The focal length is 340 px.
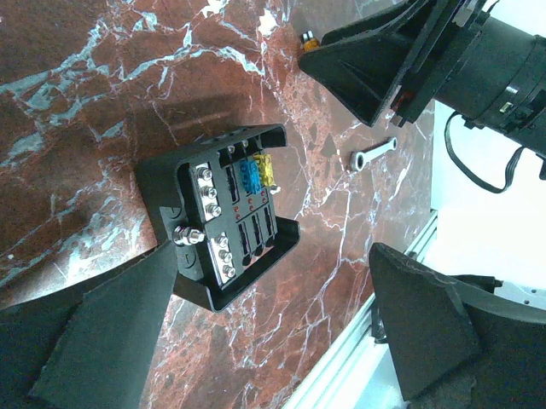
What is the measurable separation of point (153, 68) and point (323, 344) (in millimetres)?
315

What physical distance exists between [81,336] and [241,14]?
0.669 feet

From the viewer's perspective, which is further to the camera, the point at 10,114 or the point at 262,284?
the point at 262,284

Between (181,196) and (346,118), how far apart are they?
0.795ft

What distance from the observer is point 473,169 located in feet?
2.269

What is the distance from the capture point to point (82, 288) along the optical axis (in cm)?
9.3

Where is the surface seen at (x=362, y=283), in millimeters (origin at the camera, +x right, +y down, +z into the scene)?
(114, 101, 433)

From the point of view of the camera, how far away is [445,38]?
8.16 inches

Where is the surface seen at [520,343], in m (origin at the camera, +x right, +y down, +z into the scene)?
(0.046, 0.026, 0.062)

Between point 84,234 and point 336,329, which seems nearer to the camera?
point 84,234

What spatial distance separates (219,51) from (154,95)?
5.5 centimetres

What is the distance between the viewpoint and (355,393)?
443mm

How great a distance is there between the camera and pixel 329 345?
374 mm

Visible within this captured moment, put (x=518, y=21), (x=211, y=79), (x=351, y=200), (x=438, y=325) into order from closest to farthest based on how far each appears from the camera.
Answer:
(x=438, y=325), (x=211, y=79), (x=351, y=200), (x=518, y=21)

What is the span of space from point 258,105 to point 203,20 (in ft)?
0.209

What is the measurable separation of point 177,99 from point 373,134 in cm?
28.5

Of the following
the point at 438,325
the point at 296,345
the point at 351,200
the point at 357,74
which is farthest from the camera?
the point at 351,200

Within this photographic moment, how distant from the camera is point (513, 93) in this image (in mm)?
195

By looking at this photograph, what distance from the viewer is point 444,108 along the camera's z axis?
674mm

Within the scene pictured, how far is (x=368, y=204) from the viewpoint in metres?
0.418

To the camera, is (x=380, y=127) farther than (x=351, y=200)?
Yes

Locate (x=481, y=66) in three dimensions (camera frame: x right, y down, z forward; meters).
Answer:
(0.123, -0.082, 0.196)

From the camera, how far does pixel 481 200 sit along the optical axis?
699 mm
